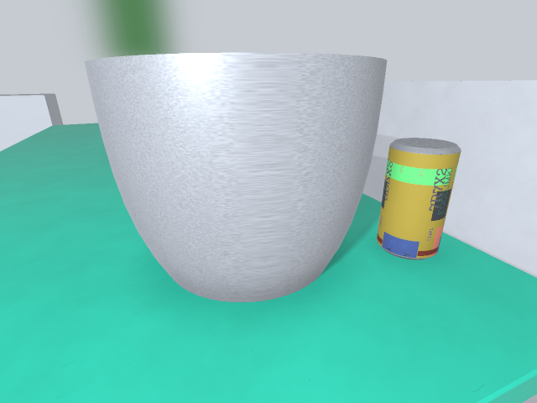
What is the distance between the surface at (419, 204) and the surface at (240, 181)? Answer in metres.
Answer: 0.20
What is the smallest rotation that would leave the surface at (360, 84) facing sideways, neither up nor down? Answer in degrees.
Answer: 0
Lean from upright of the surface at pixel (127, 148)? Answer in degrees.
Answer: 3
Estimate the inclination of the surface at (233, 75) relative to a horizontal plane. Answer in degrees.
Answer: 90
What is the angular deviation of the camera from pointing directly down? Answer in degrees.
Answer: 68
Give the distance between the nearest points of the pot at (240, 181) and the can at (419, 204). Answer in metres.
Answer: 0.03
